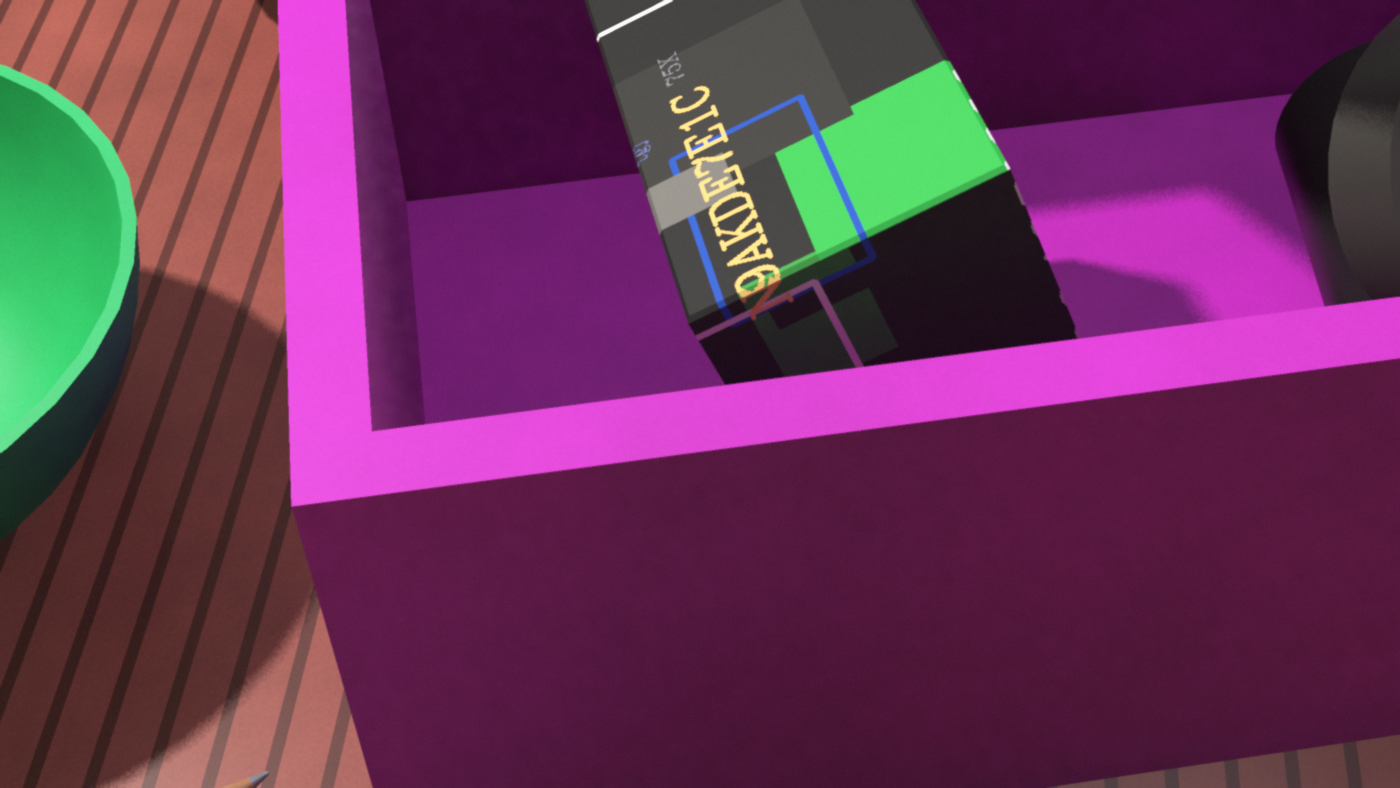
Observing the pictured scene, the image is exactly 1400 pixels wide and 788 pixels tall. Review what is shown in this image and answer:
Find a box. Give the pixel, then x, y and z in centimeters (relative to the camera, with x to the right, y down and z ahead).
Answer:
[823,185], at (2.1, -3.6, 34.5)

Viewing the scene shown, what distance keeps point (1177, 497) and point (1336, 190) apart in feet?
0.269

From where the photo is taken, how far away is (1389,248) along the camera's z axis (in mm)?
365

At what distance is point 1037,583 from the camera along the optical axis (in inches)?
13.50

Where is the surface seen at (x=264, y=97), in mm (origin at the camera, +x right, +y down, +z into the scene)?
(-117, -80, 540)

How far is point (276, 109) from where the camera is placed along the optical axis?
537mm

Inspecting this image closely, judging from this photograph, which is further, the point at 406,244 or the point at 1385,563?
the point at 406,244

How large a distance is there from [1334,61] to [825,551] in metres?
0.206

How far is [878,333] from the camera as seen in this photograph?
1.137ft

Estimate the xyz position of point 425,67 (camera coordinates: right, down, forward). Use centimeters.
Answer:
(-6.5, -7.8, 47.7)

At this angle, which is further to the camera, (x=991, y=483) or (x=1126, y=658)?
(x=1126, y=658)

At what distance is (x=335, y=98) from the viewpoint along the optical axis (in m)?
0.357

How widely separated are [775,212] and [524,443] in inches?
2.72

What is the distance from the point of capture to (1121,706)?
0.379 meters

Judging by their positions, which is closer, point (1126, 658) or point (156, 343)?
point (1126, 658)

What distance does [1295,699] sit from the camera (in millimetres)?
387

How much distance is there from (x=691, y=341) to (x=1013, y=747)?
13.6 centimetres

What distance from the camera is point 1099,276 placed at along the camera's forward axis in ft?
1.593
